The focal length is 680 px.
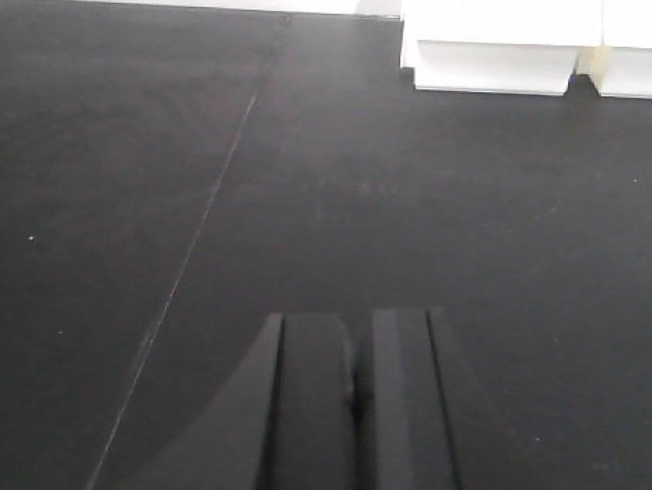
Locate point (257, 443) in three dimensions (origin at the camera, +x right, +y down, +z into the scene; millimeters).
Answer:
(-8, 23, 81)

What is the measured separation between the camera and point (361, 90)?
1.865 feet

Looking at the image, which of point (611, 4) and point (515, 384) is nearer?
point (515, 384)

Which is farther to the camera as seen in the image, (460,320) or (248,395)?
(460,320)

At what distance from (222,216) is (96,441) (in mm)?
162

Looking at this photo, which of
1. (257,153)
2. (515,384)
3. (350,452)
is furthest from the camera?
(257,153)

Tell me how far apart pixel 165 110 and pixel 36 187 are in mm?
128

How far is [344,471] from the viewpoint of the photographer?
0.082 metres

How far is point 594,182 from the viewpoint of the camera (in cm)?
45.3

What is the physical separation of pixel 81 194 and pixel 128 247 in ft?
0.226

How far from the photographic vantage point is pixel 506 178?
456 mm

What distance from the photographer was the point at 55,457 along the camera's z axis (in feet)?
0.919

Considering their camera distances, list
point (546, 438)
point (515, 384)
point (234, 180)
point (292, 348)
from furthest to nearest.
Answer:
1. point (234, 180)
2. point (515, 384)
3. point (546, 438)
4. point (292, 348)

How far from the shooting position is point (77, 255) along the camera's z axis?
0.383m

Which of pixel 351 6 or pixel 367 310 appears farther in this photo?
pixel 351 6

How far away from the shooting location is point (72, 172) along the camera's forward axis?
45.4 centimetres

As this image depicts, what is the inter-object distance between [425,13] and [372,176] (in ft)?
0.549

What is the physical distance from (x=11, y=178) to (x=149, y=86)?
0.161 metres

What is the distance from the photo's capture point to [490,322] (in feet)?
1.124

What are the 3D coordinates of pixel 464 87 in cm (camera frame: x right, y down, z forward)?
(11.7, -13.3, 56.5)

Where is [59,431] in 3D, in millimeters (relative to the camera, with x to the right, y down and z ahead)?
(-108, 75, 290)

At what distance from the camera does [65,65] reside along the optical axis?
0.600 meters

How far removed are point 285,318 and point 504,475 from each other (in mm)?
47
